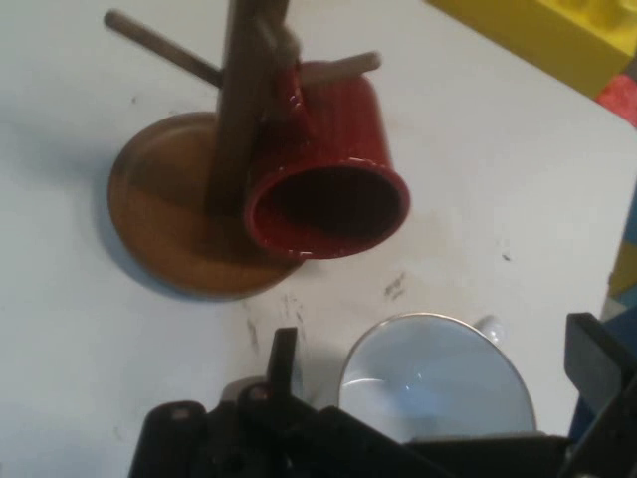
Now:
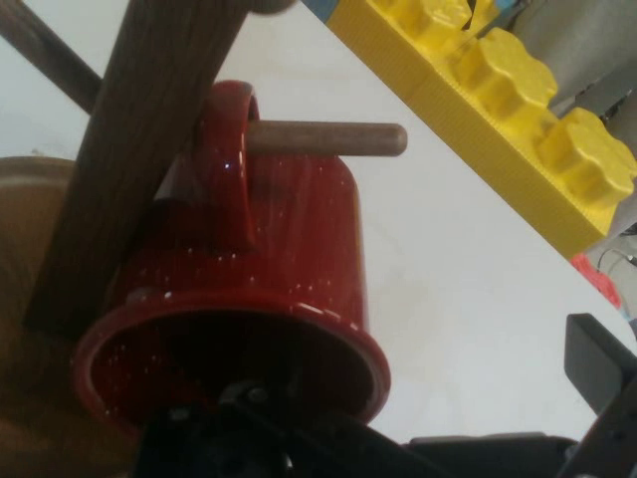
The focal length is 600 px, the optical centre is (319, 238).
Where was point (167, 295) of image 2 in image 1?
[280, 168]
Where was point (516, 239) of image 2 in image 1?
[524, 83]
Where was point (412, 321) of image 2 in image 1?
[444, 164]
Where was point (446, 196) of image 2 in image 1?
[460, 64]
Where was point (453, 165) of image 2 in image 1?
[463, 37]
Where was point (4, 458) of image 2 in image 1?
[217, 279]
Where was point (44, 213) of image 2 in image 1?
[192, 148]
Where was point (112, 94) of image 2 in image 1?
[231, 76]
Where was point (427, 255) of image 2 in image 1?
[450, 114]
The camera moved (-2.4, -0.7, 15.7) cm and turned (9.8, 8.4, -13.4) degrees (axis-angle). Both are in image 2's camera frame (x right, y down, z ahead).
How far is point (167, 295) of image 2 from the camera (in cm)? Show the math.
Same point in image 1: (280, 168)
Lens distortion: small
Without the rotation = (280, 168) rotated by (-9.8, -8.4, 13.4) degrees = (197, 252)
Shift in y = 252 - 295 = -43 px
Pixels from centre = 252 - 238 = 14 px
Depth = (focal length × move down - pixels from centre × move ahead) / shift = (600 × (-0.7) - 14 × 15.7) / (-43) = (-420 - 219.8) / (-43) = -639.8 / (-43) = 14.9 cm
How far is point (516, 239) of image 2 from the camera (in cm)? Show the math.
Same point in image 1: (524, 83)
Lens distortion: small
Without the rotation = (524, 83) rotated by (-9.8, -8.4, 13.4) degrees = (444, 230)
Shift in x = 444 - 516 = -72 px
Pixels from centre = 444 - 319 = 125 px
Depth = (focal length × move right - pixels from centre × move ahead) / shift = (600 × (-2.4) - 125 × 15.7) / (-72) = (-1440 - 1962.5) / (-72) = -3402.5 / (-72) = 47.3 cm
